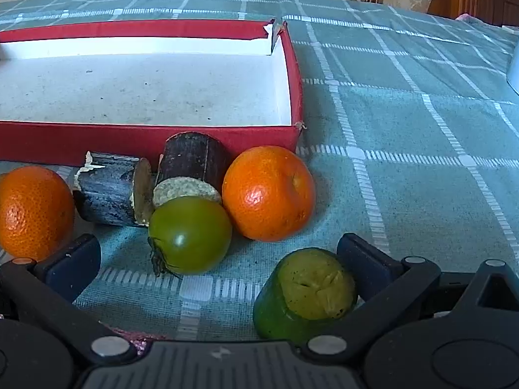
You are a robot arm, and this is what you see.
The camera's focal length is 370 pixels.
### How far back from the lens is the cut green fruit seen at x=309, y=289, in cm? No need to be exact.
12 cm

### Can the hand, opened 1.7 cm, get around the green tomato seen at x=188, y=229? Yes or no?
no

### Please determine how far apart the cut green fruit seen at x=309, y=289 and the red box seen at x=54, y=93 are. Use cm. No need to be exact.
26 cm

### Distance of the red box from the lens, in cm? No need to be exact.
29 cm

